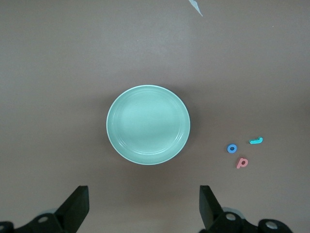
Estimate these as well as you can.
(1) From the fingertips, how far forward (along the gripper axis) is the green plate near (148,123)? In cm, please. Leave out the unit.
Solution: 30.3
